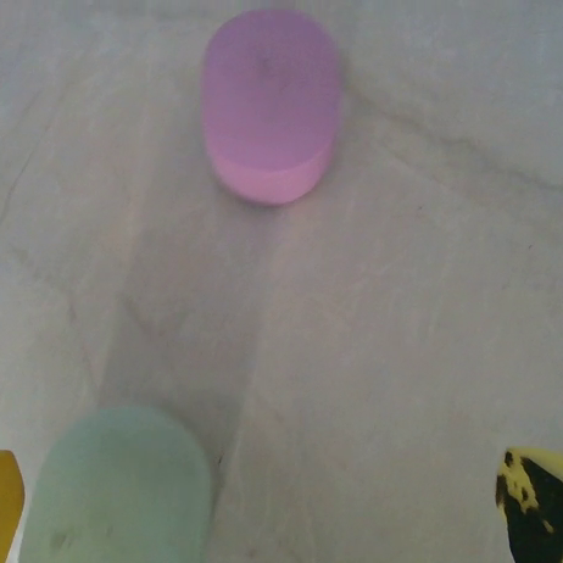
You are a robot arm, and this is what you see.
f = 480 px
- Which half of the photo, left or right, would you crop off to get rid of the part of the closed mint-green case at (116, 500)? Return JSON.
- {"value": "left"}
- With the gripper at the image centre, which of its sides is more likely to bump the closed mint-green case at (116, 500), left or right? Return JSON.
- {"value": "left"}
